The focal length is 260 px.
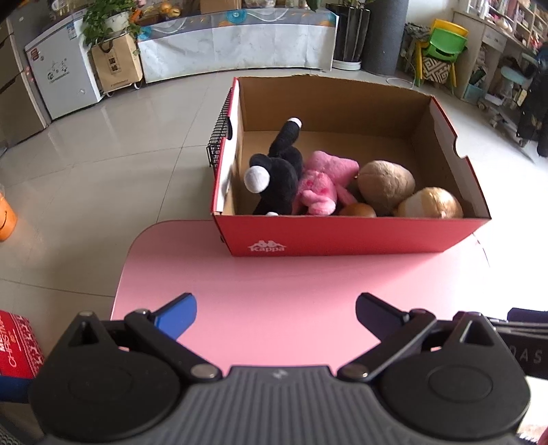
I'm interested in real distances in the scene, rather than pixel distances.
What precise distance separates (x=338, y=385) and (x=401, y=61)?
2055mm

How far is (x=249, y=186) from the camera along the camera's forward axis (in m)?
0.238

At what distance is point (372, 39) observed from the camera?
1.172 meters

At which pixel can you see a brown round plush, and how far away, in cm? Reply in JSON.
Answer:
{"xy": [385, 181], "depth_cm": 29.7}

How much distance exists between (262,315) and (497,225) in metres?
0.947

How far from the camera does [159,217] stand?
0.688 m

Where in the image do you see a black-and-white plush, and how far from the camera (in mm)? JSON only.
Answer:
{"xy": [277, 170], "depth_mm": 283}

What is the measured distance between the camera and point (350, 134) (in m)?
0.419

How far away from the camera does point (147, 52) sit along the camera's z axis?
3.588 ft

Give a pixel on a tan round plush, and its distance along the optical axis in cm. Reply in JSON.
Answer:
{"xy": [431, 203], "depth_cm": 26.3}

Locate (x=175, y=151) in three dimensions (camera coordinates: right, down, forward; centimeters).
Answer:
(-38.7, -31.9, 86.3)

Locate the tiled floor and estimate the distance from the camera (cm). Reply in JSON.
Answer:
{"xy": [85, 170], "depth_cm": 83.2}

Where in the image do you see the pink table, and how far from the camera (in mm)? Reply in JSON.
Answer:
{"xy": [291, 297], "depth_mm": 304}

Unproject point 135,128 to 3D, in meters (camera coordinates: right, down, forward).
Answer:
(-0.678, -0.511, 0.983)

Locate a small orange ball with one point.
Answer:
[358, 210]

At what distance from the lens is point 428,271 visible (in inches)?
12.58

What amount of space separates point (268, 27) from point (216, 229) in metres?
1.393

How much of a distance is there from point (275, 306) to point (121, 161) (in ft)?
3.030

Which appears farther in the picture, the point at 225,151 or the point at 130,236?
the point at 130,236

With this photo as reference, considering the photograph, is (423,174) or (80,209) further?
(80,209)

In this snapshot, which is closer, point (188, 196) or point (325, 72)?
point (188, 196)

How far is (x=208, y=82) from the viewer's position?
1.224 meters

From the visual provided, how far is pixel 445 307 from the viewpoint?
29.0cm
